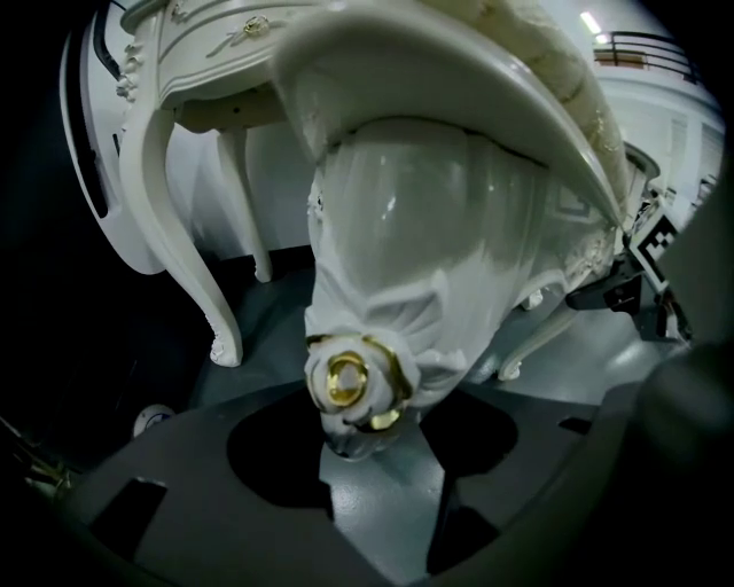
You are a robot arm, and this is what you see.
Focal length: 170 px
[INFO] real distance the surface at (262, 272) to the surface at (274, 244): 122 mm
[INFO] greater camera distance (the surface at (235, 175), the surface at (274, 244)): the surface at (274, 244)
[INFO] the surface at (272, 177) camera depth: 472 mm
